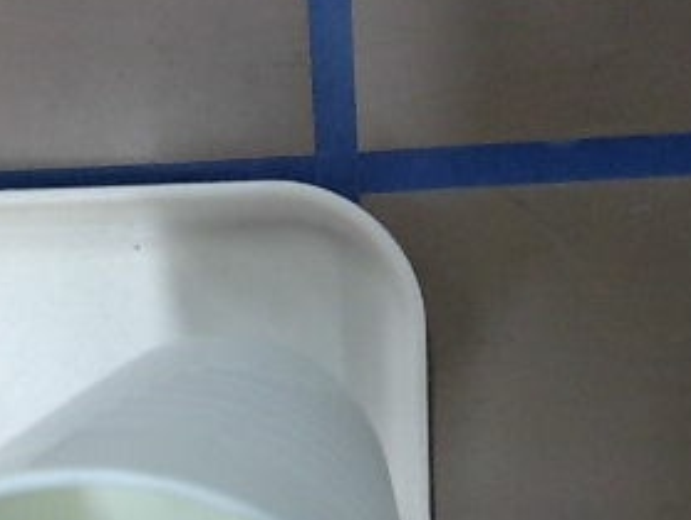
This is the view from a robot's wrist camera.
The estimated depth of the spot at pixel x=315, y=454 from the camera is 16.7 cm.
The z-distance from the camera to the spot at pixel x=110, y=516 is 20.7 cm.
In this image, the depth of the spot at pixel x=137, y=382 is roughly 20.5 cm.
The spot at pixel x=451, y=169 and the spot at pixel x=110, y=516 are 11.4 cm apart.
As the crow flies, the spot at pixel x=53, y=248 to the spot at pixel x=73, y=35 is 5.0 cm.
The image puts the spot at pixel x=73, y=35 at a depth of 26.4 cm.
The camera is separated from the spot at pixel x=53, y=248 by 27.1 cm.
